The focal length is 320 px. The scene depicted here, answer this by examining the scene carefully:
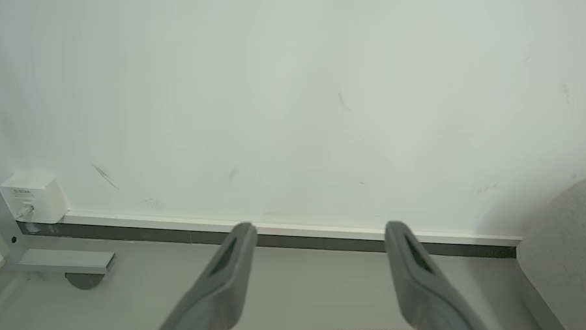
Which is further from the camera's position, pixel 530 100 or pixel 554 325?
pixel 530 100

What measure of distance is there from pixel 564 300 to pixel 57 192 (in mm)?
1012

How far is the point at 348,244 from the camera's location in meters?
0.768

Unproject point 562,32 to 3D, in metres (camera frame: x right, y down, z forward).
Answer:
(0.468, -0.233, 0.539)

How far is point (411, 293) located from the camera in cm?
7.7

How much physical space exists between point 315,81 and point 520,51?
1.202 feet

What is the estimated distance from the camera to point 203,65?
1.904 ft

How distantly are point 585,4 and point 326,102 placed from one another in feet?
1.523

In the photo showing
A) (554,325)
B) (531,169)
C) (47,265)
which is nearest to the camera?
(554,325)

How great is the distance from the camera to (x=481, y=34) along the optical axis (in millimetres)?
546

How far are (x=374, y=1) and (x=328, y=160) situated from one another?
0.289 meters

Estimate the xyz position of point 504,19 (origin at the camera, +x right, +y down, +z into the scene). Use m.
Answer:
(0.354, -0.244, 0.534)

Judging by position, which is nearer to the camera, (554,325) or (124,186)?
(554,325)

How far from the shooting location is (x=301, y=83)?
23.31 inches

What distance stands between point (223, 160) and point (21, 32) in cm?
38.5

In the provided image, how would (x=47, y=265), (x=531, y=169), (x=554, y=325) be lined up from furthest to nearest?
(x=531, y=169), (x=47, y=265), (x=554, y=325)

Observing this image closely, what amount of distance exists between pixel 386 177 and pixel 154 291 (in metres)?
0.541

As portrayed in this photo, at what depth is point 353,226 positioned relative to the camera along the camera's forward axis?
0.748 metres

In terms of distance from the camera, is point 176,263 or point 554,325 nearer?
point 554,325

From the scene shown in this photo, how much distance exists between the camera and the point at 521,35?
1.786 feet

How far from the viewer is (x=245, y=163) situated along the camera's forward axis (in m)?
0.670

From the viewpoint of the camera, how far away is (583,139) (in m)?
0.631

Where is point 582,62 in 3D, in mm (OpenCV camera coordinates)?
(531, -192, 560)
